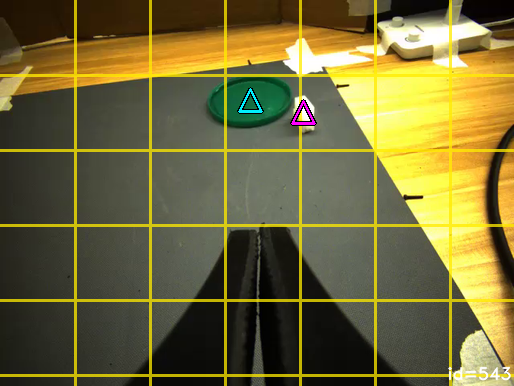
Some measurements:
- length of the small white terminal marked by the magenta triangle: 3cm
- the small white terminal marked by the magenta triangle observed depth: 38cm
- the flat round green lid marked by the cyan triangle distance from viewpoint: 43cm
